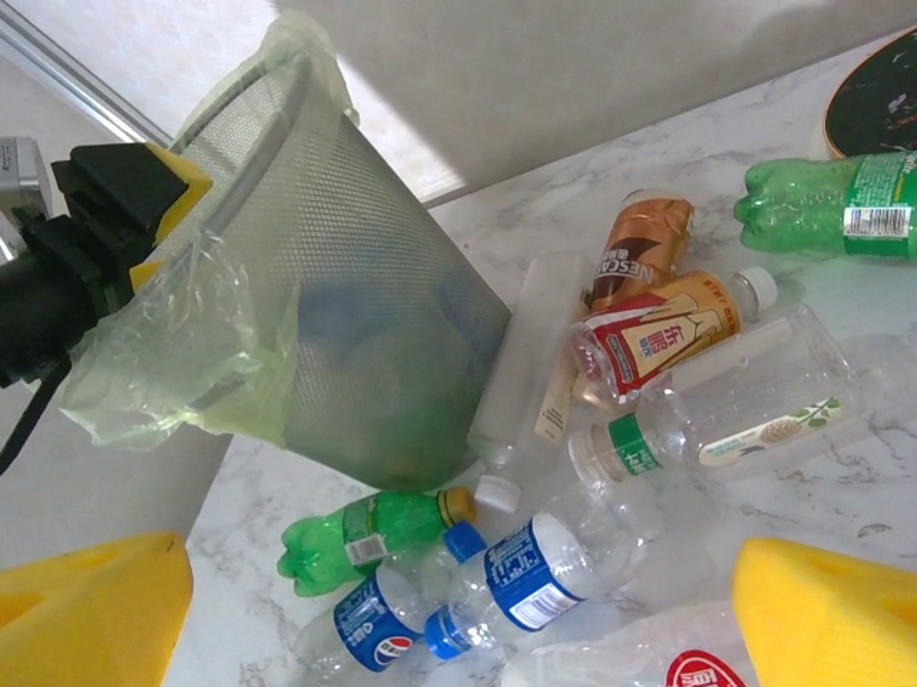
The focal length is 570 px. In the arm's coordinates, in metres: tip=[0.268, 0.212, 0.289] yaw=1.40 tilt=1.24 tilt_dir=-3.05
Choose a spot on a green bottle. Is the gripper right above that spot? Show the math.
Green bottle: at (366, 537)
Where the gripper would land: below the picture
Offset right in the picture: about -0.247 m
Offset up in the picture: about 0.138 m
Picture right, in the arm's axes = (cos(yaw), sin(yaw)) = (cos(1.40), sin(1.40)) = (0.170, 0.985)
Picture up, in the arm's axes = (-sin(yaw), cos(yaw)) = (-0.985, 0.170)
Move = offset right * picture right + offset up * picture up = -0.247 * (0.170, 0.985) + 0.138 * (-0.985, 0.170) = (-0.178, -0.220) m
Goal = tip + move = (0.268, 0.212) + (-0.178, -0.220) = (0.090, -0.008) m
Length of the move = sqrt((-0.178)^2 + (-0.220)^2) = 0.283 m
Lined up (within 0.02 m)? 0.283 >= 0.02, so no
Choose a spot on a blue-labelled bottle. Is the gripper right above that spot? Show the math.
Blue-labelled bottle: at (538, 566)
Where the gripper would land: below the picture
Offset right in the picture: about -0.103 m
Offset up in the picture: about 0.086 m
Picture right, in the arm's axes = (cos(yaw), sin(yaw)) = (cos(1.40), sin(1.40)) = (0.170, 0.985)
Picture up, in the arm's axes = (-sin(yaw), cos(yaw)) = (-0.985, 0.170)
Move = offset right * picture right + offset up * picture up = -0.103 * (0.170, 0.985) + 0.086 * (-0.985, 0.170) = (-0.102, -0.087) m
Goal = tip + move = (0.268, 0.212) + (-0.102, -0.087) = (0.166, 0.125) m
Length of the move = sqrt((-0.102)^2 + (-0.087)^2) = 0.134 m
Lined up (within 0.02 m)? 0.134 >= 0.02, so no
